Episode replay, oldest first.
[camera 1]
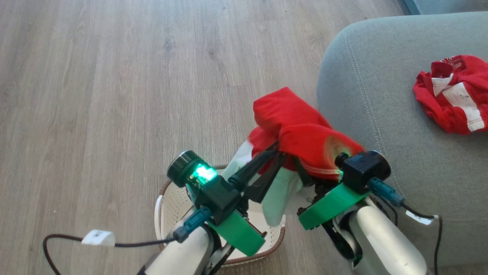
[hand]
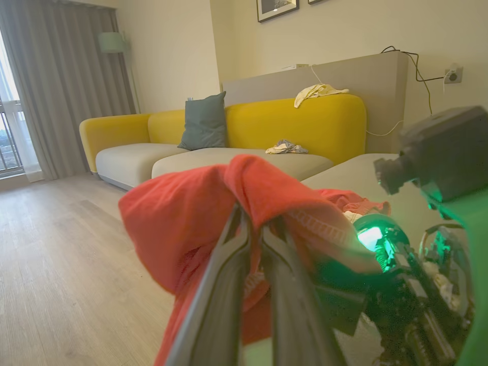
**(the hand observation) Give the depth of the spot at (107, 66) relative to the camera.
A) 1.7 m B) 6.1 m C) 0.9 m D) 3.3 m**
D

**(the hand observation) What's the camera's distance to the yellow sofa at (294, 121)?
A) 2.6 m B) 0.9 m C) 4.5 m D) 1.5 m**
D

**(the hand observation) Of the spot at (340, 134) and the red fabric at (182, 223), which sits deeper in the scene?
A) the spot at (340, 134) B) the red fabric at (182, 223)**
A

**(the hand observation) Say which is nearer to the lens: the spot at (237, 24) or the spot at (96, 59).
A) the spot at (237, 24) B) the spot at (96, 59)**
A

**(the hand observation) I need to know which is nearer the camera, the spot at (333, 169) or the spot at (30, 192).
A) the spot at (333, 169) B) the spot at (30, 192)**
A

